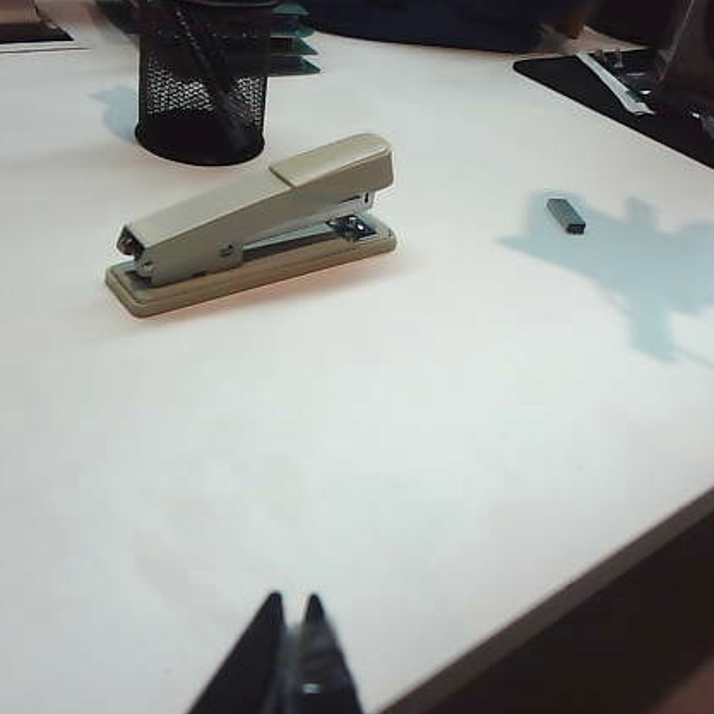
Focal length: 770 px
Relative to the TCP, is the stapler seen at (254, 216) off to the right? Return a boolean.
False
